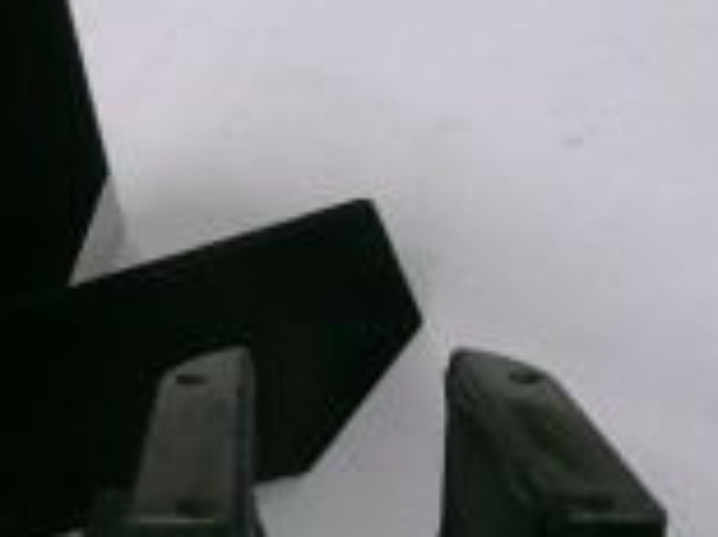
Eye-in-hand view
Estimate how far from the lens the point at <423, 372> is. In meters, please. -> about 0.239 meters
Estimate the distance between the camera and the point at <57, 280>. In meters, please. -> about 0.220 meters
How far is the point at <419, 141> from me, looking through this camera (meters)? -> about 0.270 meters
